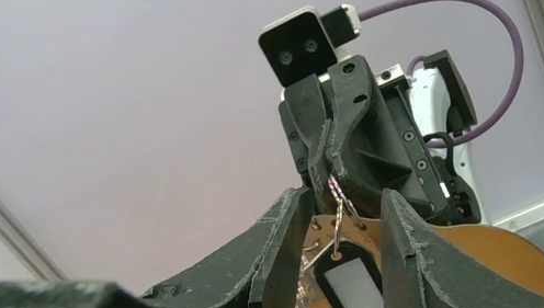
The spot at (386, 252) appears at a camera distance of 12 centimeters.
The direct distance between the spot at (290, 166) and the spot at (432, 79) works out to 40 centimeters.
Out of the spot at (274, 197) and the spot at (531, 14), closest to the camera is the spot at (531, 14).
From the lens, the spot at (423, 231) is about 10 centimeters away.
